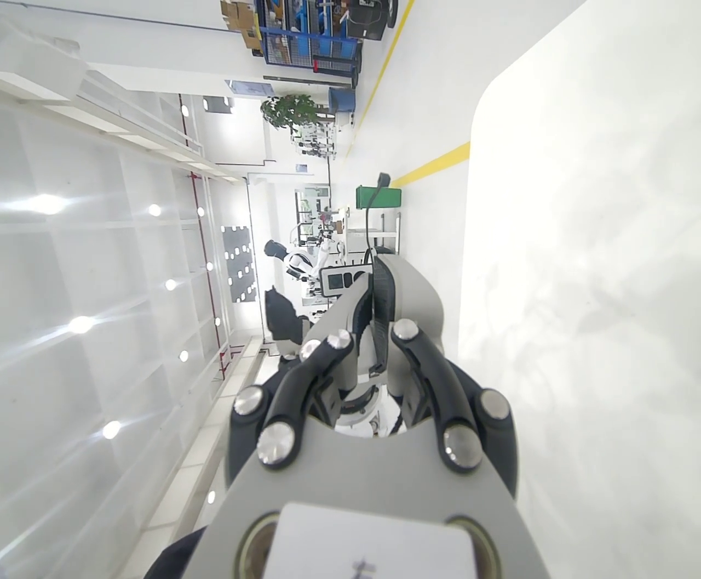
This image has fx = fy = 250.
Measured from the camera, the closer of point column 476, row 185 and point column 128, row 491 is point column 476, row 185.
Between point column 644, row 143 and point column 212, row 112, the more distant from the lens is point column 212, row 112.
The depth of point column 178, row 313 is 5395 mm.
